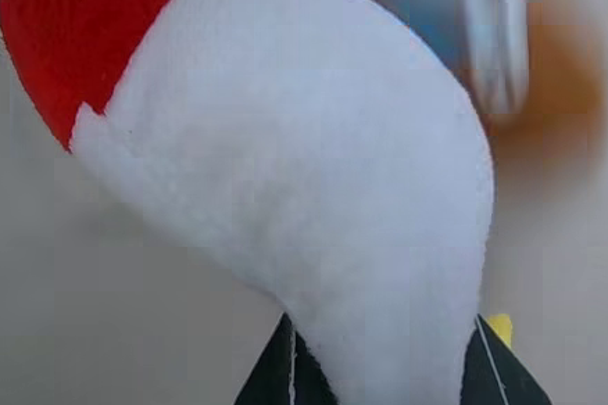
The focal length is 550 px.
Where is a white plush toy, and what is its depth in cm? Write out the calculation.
Location: (247, 100)
Endpoints: (205, 250), (450, 72)
Size in pixels = √((450 − 205)² + (250 − 72)²) = 303 px
Physical size ≈ 3.9 cm
Distance from the camera = focal length × physical size ÷ size in pixels = 550 × 3.9 ÷ 303 = 7.1 cm
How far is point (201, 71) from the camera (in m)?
0.067
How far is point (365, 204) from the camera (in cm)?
6.1
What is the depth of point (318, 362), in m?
0.064
